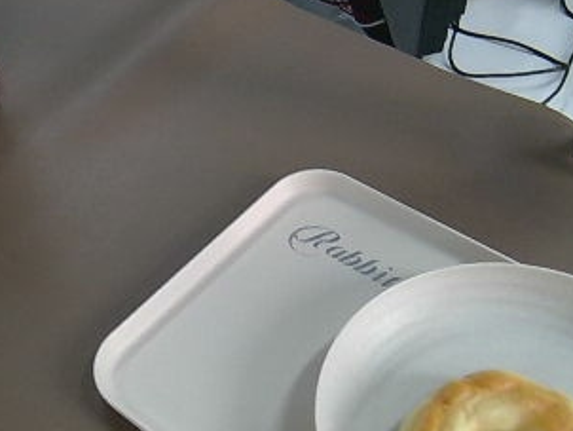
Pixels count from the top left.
point (x=543, y=412) z distance from camera ... 44.5 centimeters
estimated depth of point (x=437, y=48) ... 83.6 centimeters
measured depth of point (x=312, y=245) ... 56.2 centimeters
sensor-to-point (x=16, y=302) distance ... 53.8 centimeters
viewer distance to point (x=241, y=4) ... 74.3 centimeters
Euclidean distance point (x=437, y=48) to point (x=241, y=4) ... 19.6 centimeters
point (x=492, y=107) depth (from camera) ... 64.7 centimeters
camera range to point (x=14, y=105) ... 67.1 centimeters
